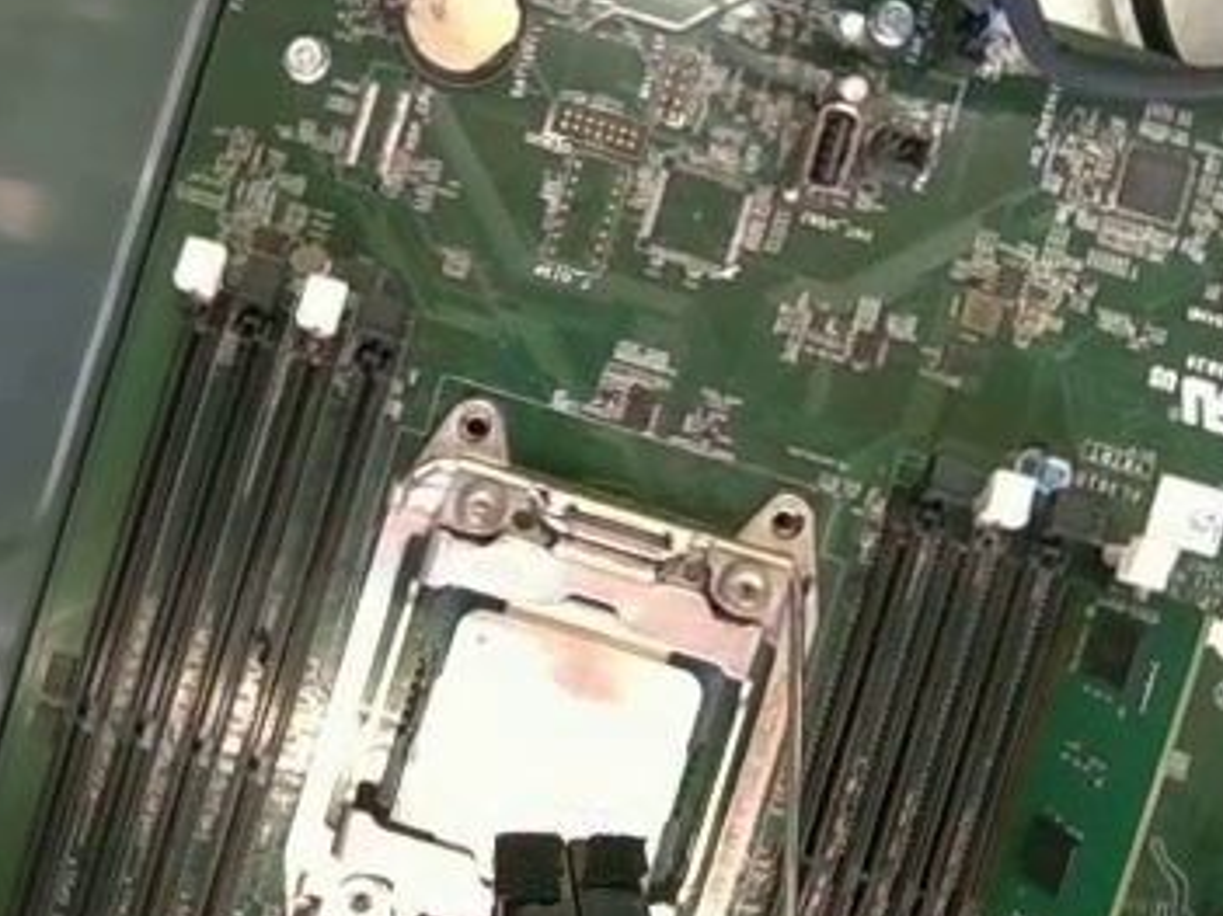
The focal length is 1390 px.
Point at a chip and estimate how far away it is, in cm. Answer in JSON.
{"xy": [1151, 182], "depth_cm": 23.7}
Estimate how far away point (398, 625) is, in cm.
23.4
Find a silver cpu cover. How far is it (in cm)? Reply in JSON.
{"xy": [573, 663], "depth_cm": 22.9}
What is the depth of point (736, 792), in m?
0.235
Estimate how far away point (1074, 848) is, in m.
0.213
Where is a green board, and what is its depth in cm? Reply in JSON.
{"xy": [1029, 280], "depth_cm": 23.7}
